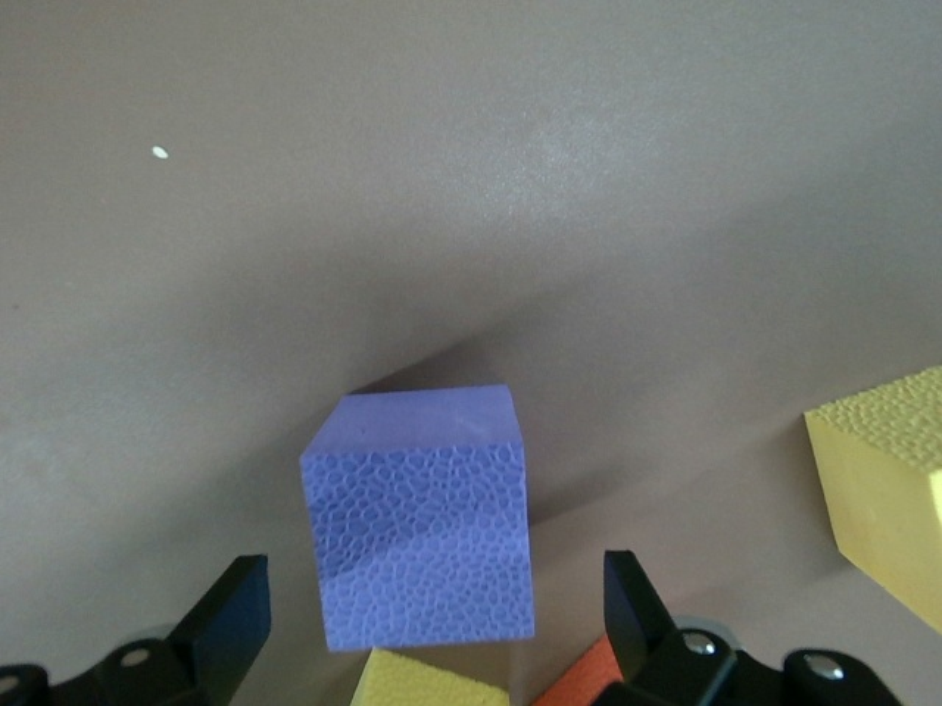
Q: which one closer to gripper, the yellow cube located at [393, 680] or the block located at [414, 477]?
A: The block.
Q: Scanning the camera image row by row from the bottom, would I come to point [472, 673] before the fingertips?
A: Yes.
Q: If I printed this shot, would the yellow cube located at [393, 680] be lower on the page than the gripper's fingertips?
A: Yes.
